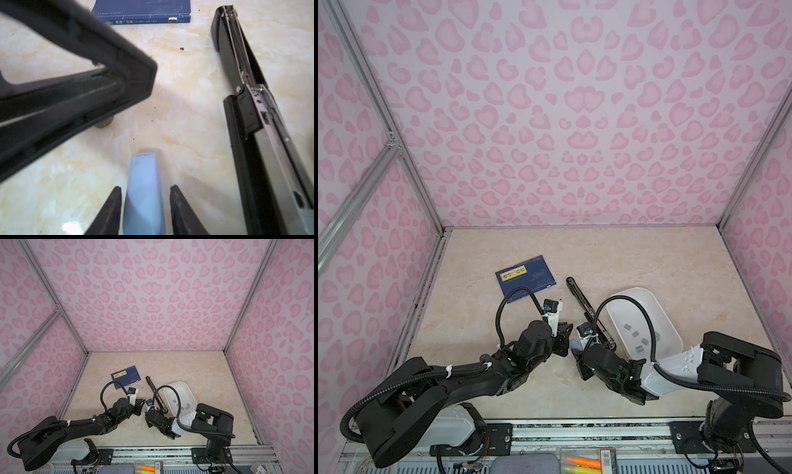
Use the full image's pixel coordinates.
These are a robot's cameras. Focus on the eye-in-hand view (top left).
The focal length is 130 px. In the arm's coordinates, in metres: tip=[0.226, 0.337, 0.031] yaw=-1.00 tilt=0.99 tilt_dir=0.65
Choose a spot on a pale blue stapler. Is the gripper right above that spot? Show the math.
Pale blue stapler: pixel (143, 170)
Spot straight below the gripper: (143, 192)
Offset right in the picture ~ 0.001 m
Offset up in the picture ~ 0.012 m
Picture right, in the arm's axes = (cos(yaw), sin(yaw)) = (cos(-1.00), sin(-1.00)) = (0.540, -0.841)
Picture up, in the arm's axes = (-sin(yaw), cos(yaw)) = (0.841, 0.540)
Move = offset right * picture right + offset up * picture up = 0.001 * (0.540, -0.841) + 0.012 * (0.841, 0.540) = (0.011, 0.006) m
New position = tip + move = (0.226, 0.337) + (0.011, 0.006) = (0.237, 0.343) m
Distance to move = sqrt(0.011**2 + 0.006**2) = 0.013 m
Lined up (within 0.02 m)? 0.013 < 0.02, so yes
